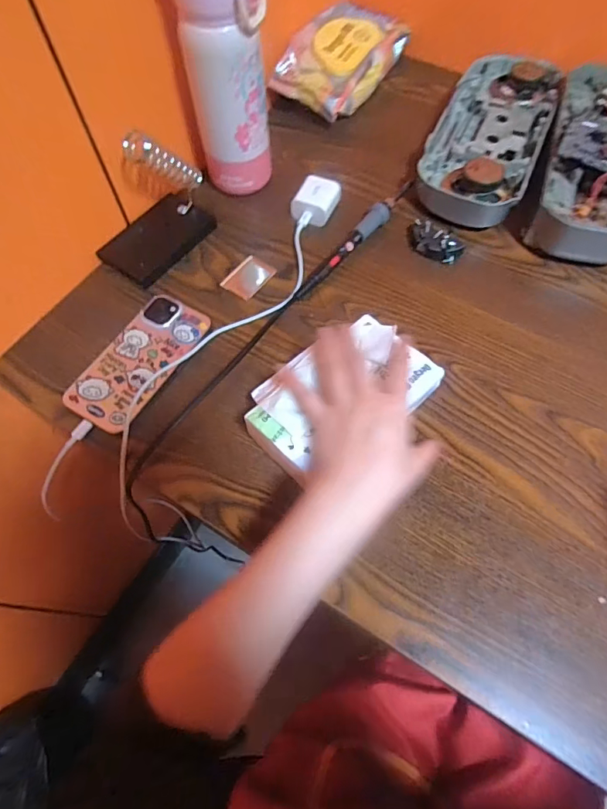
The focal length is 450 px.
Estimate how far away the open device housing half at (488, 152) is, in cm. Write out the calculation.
Edge pixels: (517, 55), (451, 224)
Real size across the line of sight ~ 21.4 cm
Size in the image = sqrt((517 - 451)**2 + (224 - 55)**2) = 181 px
Distance = focal length * real size / size in the image = 450 * 21.4 / 181 = 53.2 cm
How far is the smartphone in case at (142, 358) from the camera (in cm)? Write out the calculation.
Edge pixels: (183, 303), (84, 419)
Real size across the line of sight ~ 14.3 cm
Size in the image = sqrt((183 - 84)**2 + (419 - 303)**2) = 153 px
Distance = focal length * real size / size in the image = 450 * 14.3 / 153 = 42.1 cm
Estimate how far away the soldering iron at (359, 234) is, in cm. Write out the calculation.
Edge pixels: (412, 181), (292, 302)
Real size across the line of sight ~ 18.2 cm
Size in the image = sqrt((412 - 292)**2 + (302 - 181)**2) = 170 px
Distance = focal length * real size / size in the image = 450 * 18.2 / 170 = 48.2 cm
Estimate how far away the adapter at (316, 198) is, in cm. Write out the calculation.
Edge pixels: (324, 177), (296, 221)
Real size across the line of sight ~ 5.8 cm
Size in the image = sqrt((324 - 296)**2 + (221 - 177)**2) = 52 px
Distance = focal length * real size / size in the image = 450 * 5.8 / 52 = 50.2 cm
